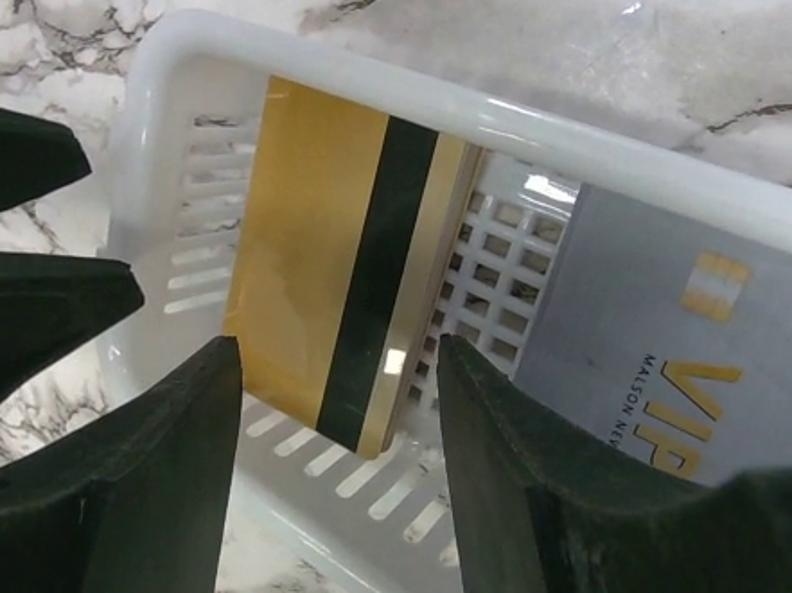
Query: In this shot, which object is closer to the gripper's fingertips, the white basket at (370, 522) or the silvery-white credit card at (706, 351)?
Result: the white basket
Query: Given that the yellowish-gold credit card at (358, 193) won't move, must the silvery-white credit card at (706, 351) go left or right to reach it?
Result: left
Query: Image-space vertical direction of the white basket at (370, 522) relative to the yellowish-gold credit card at (358, 193): up or down?
Result: down
Query: Would the gripper's fingertips pass the yellowish-gold credit card at (358, 193) on a forward move of 88 millimetres?
Result: yep
